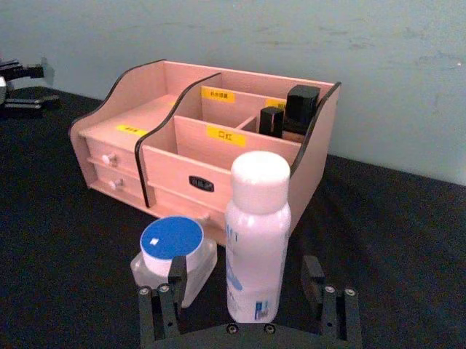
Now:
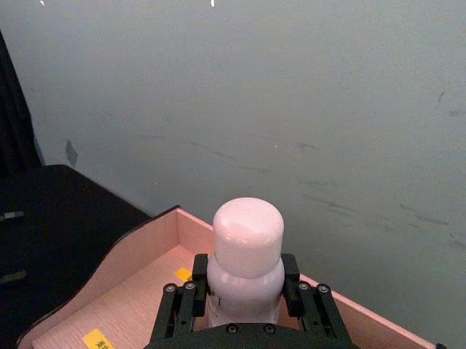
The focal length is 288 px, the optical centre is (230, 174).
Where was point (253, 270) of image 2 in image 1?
moved
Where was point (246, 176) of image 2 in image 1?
[213, 39]
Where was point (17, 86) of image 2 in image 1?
out of view
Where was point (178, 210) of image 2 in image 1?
[164, 61]
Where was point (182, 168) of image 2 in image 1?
[159, 50]
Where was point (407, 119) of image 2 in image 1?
out of view
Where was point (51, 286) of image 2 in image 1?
[65, 147]
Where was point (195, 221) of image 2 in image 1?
[180, 64]
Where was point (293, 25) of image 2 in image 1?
out of view
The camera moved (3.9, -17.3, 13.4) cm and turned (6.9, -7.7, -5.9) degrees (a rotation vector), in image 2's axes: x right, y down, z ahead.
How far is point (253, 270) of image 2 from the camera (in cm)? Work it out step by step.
In image 1: it moved, so can't triangulate
Depth by eye ≈ 13.2 cm
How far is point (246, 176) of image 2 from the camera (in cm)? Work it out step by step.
In image 1: (213, 39)
Lens distortion: small
Corrected for the turn = (213, 39) rotated by (-6.9, 7.7, 5.9) degrees = (263, 80)
Parallax in y = 80 − 176 = -96 px
Pixels from centre = 80 − 174 = -94 px
Depth = (focal length × move down − pixels from centre × move ahead) / parallax = (288 × (-17.3) − (-94) × 13.4) / (-96) = (-4982.4 − (-1259.6)) / (-96) = -3722.8 / (-96) = 38.8 cm
